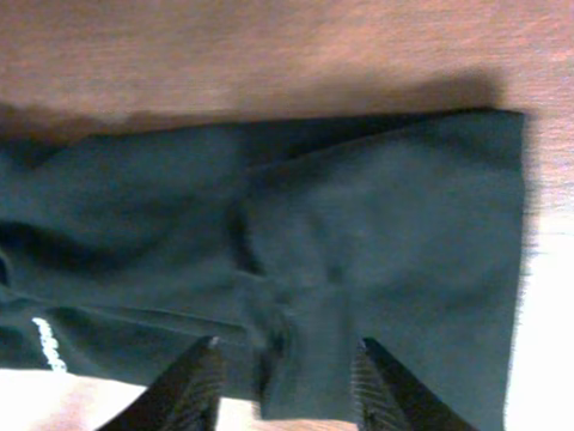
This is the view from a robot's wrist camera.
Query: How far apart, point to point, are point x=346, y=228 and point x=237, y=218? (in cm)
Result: 6 cm
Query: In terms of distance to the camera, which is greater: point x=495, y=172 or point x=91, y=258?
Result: point x=91, y=258
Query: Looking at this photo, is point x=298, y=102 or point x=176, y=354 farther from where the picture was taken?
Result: point x=176, y=354
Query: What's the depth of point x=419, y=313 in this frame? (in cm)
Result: 19 cm
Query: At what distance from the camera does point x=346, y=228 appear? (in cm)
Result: 18 cm
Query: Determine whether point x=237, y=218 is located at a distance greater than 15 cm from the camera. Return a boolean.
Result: true
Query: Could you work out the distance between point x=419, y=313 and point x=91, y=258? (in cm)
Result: 20 cm
